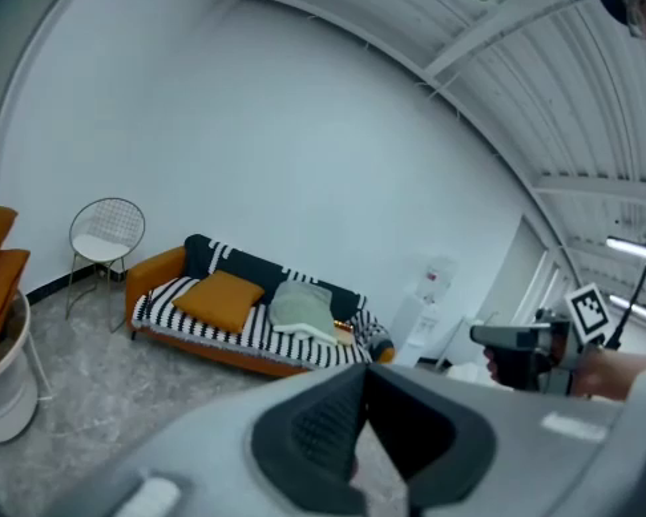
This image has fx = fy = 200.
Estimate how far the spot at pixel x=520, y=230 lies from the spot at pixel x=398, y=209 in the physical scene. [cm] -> Around 247.2 cm
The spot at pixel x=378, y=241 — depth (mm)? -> Around 2043 mm
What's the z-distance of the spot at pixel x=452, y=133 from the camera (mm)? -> Around 1810 mm
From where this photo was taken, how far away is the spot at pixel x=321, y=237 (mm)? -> Around 1968 mm
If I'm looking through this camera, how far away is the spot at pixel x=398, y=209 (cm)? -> Around 197.8 cm
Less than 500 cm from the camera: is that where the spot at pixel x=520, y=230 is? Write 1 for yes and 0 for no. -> 1
